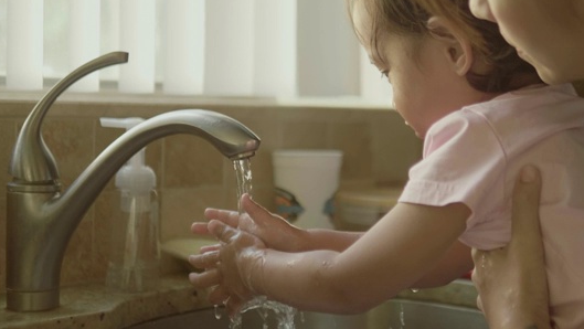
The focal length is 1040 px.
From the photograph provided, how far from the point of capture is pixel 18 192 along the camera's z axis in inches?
53.3

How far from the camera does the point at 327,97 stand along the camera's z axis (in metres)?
2.15

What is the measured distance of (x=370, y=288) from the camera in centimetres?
102

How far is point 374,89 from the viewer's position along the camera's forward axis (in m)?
2.23

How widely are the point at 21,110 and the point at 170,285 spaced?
34cm

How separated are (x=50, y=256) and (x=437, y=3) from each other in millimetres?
618

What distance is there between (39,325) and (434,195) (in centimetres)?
58

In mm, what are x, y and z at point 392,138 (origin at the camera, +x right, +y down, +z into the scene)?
(209, -54, 2157)

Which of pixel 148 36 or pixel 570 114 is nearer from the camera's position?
pixel 570 114

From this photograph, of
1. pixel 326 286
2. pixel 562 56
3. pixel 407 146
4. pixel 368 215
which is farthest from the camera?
pixel 407 146

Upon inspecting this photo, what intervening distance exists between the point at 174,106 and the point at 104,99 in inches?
4.6

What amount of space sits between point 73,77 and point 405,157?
0.99 meters

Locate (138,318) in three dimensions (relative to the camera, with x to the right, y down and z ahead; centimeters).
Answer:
(-22, 22, 150)

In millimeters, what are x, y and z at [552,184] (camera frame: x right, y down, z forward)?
(256, 20, 1015)

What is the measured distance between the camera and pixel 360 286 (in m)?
1.03

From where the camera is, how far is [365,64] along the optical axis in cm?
224

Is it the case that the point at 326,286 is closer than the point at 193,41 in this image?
Yes

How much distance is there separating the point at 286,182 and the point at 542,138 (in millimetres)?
894

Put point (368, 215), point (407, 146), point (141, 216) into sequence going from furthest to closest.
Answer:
point (407, 146)
point (368, 215)
point (141, 216)

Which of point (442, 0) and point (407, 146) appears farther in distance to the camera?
point (407, 146)

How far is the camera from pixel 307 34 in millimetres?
2104

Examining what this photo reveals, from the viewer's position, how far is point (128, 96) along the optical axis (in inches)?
69.2

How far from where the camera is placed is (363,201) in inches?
73.6
